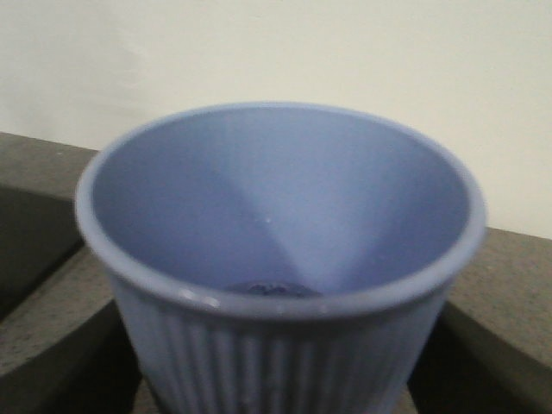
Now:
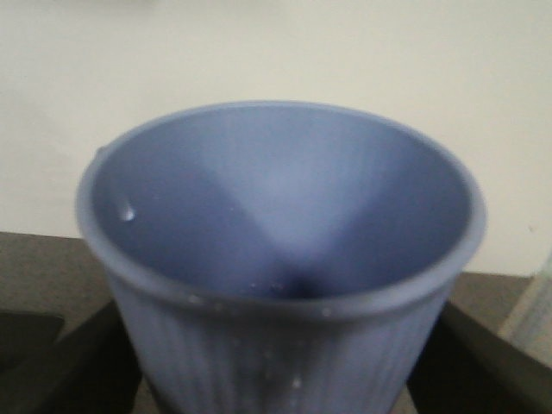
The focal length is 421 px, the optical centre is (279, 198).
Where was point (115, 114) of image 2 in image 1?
[194, 19]
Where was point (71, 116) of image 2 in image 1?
[150, 20]
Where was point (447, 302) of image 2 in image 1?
on the gripper
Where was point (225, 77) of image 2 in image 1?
out of view
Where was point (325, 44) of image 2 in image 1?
out of view
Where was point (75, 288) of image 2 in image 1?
hidden
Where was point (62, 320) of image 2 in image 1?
hidden
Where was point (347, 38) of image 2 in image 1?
out of view
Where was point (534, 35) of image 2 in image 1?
out of view
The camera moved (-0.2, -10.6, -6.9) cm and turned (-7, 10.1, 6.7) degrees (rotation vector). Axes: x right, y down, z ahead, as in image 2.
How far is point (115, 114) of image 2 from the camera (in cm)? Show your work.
Same point in image 1: (194, 19)
Lens distortion: small
Without the rotation = (194, 19) rotated by (7, -10.1, -6.7) degrees = (78, -41)
Parallax in y = -41 - 114 = -155 px
Pixels from centre = -41 - 198 = -239 px
Depth = (focal length · move down - pixels from centre · move ahead) / parallax = (421 · (-10.6) - (-239) · (-6.9)) / (-155) = (-4462.6 - 1649.1) / (-155) = -6111.7 / (-155) = 39.4 cm
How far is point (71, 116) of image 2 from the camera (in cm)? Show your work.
Same point in image 1: (150, 20)
Lens distortion: small
Without the rotation = (150, 20) rotated by (7, -10.1, -6.7) degrees = (25, -38)
Parallax in y = -38 - 116 = -154 px
Pixels from centre = -38 - 198 = -236 px
Depth = (focal length · move down - pixels from centre · move ahead) / parallax = (421 · (-10.6) - (-236) · (-6.9)) / (-154) = (-4462.6 - 1628.4) / (-154) = -6091 / (-154) = 39.6 cm
